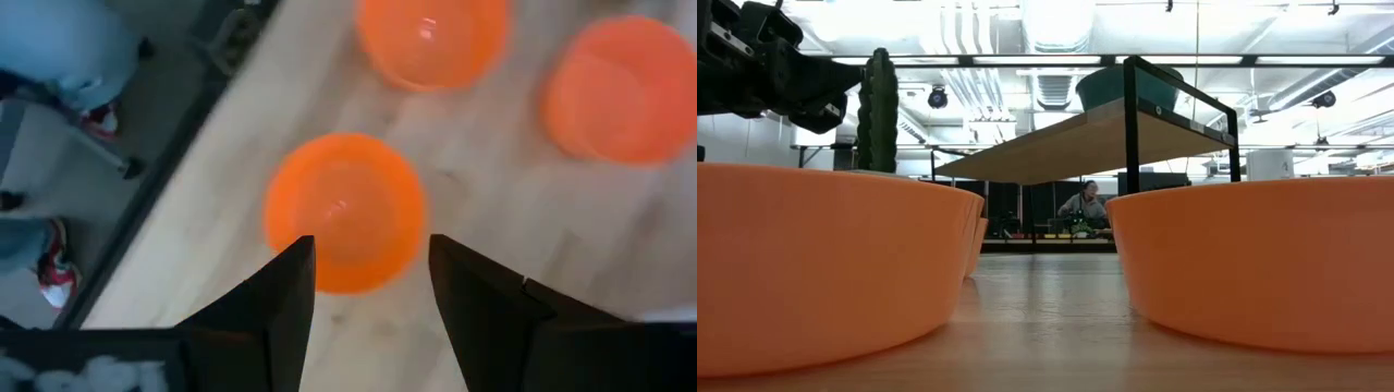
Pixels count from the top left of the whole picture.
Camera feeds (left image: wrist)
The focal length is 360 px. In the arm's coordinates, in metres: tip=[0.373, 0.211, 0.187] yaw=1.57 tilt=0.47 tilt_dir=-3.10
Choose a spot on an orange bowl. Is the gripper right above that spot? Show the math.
Orange bowl: pixel (344, 212)
Where the gripper would land: (366, 243)
Gap right in the image ≈ -0.018 m
Gap up in the image ≈ 0.027 m
Image right, in the arm's axes = (cos(yaw), sin(yaw)) = (cos(1.57), sin(1.57)) = (0.001, 1.000)
Image up, in the arm's axes = (-sin(yaw), cos(yaw)) = (-1.000, 0.001)
Move = gap right · image right + gap up · image up = -0.018 · (0.001, 1.000) + 0.027 · (-1.000, 0.001) = (-0.027, -0.018) m
Target = tip + move = (0.373, 0.211) + (-0.027, -0.018) = (0.346, 0.193) m
Distance to move = √((-0.027)² + (-0.018)²) = 0.032 m
Lined up (within 0.02 m)? 0.032 ≥ 0.02, so no
